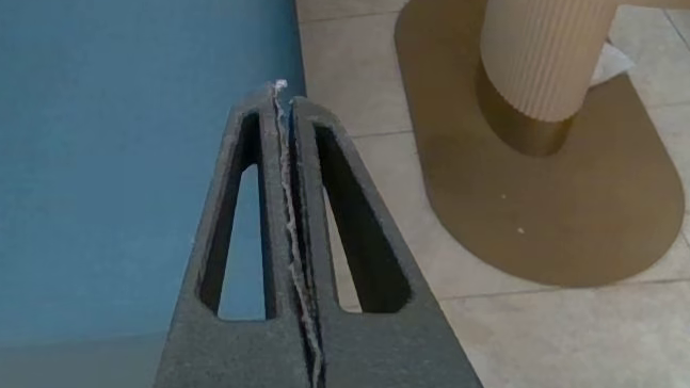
Tell me if the spot at pixel (687,167) is farther away than the spot at pixel (77,247). Return a boolean.
Answer: True
Is the gap between the camera and the spot at pixel (166,83) smaller than 70 in? Return a boolean.
Answer: True
Where along the depth axis is the spot at pixel (39,304), counting from the camera?
Answer: 23.0 in.
